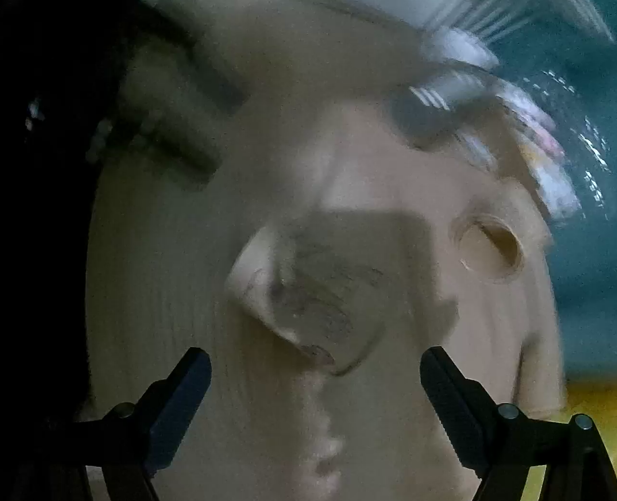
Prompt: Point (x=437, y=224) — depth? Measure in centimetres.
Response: Approx. 27.6 cm.

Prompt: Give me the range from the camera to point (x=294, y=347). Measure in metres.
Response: Approx. 0.191 m.

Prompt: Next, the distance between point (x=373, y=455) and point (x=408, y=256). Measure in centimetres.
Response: Approx. 16.9 cm.

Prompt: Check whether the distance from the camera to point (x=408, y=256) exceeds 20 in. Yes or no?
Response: No.

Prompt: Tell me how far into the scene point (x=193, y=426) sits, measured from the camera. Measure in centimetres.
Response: Approx. 15.1 cm.

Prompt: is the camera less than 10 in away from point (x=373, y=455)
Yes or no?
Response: Yes.

